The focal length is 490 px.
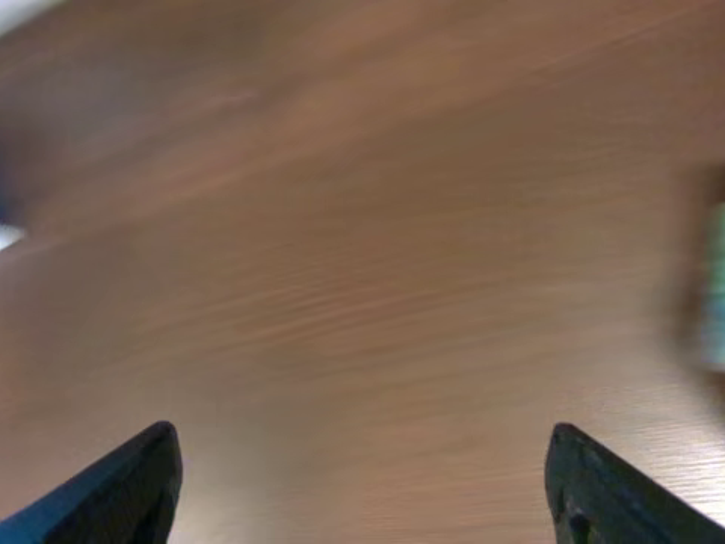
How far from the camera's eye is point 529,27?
0.796ft

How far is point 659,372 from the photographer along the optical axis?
24.7 centimetres

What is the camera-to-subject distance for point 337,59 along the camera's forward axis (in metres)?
0.265

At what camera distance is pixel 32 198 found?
319 mm

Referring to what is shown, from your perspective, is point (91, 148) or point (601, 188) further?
point (91, 148)

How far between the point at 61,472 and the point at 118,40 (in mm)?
291

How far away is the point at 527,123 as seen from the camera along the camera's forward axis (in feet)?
0.813

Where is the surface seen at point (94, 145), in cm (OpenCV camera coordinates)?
(-16.8, -7.9, 30.4)

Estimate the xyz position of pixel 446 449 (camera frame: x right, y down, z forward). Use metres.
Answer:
(0.047, 0.100, 0.276)

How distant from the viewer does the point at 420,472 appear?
28.1 centimetres

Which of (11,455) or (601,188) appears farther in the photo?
(11,455)

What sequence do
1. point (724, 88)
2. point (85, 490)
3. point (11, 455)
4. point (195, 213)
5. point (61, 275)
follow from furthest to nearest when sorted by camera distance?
point (11, 455), point (61, 275), point (195, 213), point (724, 88), point (85, 490)

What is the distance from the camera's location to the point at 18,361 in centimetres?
33.7

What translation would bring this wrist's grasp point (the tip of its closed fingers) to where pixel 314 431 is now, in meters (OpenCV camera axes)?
(-0.027, 0.061, 0.198)

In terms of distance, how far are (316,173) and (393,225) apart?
0.053m

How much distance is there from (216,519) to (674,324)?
0.959 feet

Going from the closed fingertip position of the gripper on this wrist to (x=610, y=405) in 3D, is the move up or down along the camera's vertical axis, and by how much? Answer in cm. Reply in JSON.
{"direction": "down", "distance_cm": 3.5}

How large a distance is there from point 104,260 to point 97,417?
4.24 inches

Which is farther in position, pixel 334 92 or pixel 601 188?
pixel 334 92

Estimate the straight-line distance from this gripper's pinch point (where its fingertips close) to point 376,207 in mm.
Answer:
188

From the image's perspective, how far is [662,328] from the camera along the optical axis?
245 millimetres

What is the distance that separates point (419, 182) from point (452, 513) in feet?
0.616

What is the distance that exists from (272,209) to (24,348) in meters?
0.209

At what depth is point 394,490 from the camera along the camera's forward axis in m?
0.286

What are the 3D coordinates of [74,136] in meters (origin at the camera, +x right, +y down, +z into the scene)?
(-0.182, -0.086, 0.306)

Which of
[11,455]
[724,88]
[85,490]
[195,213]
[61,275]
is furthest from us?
[11,455]

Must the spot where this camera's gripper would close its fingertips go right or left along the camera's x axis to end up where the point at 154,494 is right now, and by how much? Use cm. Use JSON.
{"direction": "left", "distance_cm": 3.5}
